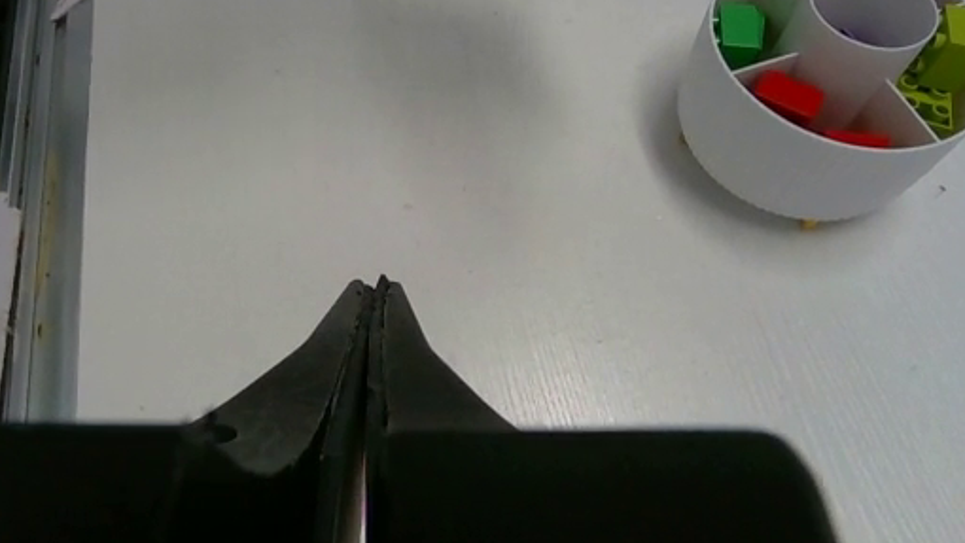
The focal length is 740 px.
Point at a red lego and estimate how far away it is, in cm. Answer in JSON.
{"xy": [795, 101], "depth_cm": 38.1}
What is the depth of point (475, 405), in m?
0.09
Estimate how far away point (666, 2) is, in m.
0.54
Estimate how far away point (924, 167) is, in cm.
37.9
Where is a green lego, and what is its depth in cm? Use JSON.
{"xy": [960, 50], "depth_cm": 37.8}
